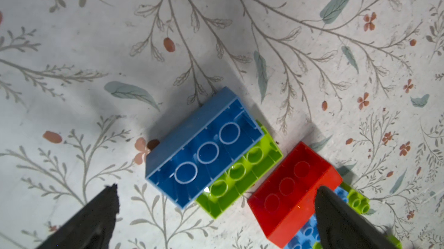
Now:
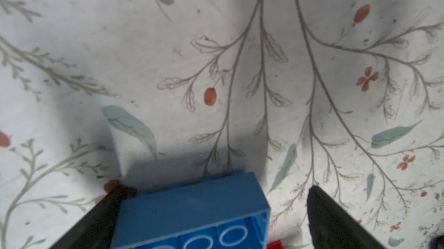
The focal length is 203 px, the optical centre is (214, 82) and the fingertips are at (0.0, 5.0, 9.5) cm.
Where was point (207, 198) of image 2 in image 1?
[198, 116]
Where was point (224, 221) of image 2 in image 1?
[210, 121]
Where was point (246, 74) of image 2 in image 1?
[185, 16]
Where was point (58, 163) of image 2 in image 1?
[97, 140]
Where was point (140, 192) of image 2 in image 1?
[161, 140]
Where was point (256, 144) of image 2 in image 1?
[225, 65]
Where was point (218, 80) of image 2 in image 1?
[168, 30]
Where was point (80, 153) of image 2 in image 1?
[106, 126]
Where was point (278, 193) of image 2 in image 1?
[270, 98]
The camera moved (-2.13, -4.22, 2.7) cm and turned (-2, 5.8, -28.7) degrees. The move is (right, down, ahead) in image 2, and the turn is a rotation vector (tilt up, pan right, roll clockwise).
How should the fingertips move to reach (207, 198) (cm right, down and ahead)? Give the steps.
In image 1: (198, 116)
Lens distortion: small
With the camera's turn undone = (198, 116) rotated by (2, -5.8, 28.7) degrees = (165, 92)
Shift in y = 92 - 198 = -106 px
Pixels from centre = 92 - 82 = 10 px
Depth = (focal length × move down - pixels from centre × move ahead) / shift = (203 × (-4.22) - 10 × 2.7) / (-106) = (-856.66 - 27) / (-106) = -883.66 / (-106) = 8.3 cm
Right of the camera ≈ -0.3 cm
Down from the camera ≈ 4.5 cm
From the fingertips = (right, down, depth) - fingertips = (-0.3, 4.5, 8.3) - (0.0, 5.0, 9.5) = (-0.3, -0.5, -1.2) cm
Between the fingers? maybe
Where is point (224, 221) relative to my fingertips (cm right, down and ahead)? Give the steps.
In image 1: (210, 121)
Lens distortion: small
With the camera's turn undone = (210, 121) rotated by (2, -5.8, 28.7) degrees = (174, 103)
Shift in y = 103 - 221 = -118 px
Pixels from centre = 103 - 82 = 21 px
Depth = (focal length × move down - pixels from centre × move ahead) / shift = (203 × (-4.22) - 21 × 2.7) / (-118) = (-856.66 - 56.7) / (-118) = -913.36 / (-118) = 7.7 cm
Right of the camera ≈ 0.4 cm
Down from the camera ≈ 5.0 cm
From the fingertips = (right, down, depth) - fingertips = (0.4, 5.0, 7.7) - (0.0, 5.0, 9.5) = (0.4, 0.0, -1.8) cm
Between the fingers? yes
